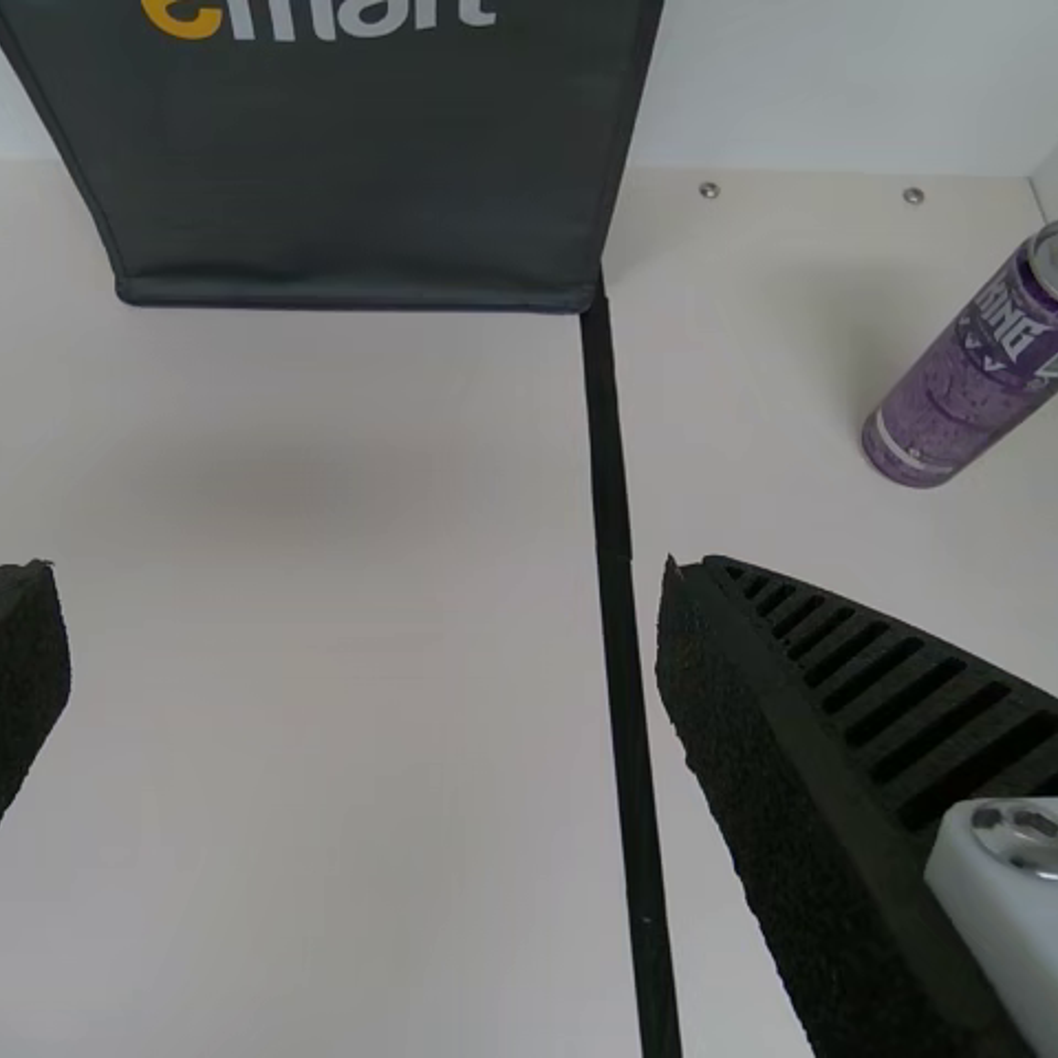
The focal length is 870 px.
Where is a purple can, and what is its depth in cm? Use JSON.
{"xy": [997, 355], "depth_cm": 39.2}
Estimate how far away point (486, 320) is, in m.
0.537
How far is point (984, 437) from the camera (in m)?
0.438
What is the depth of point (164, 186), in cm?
46.2
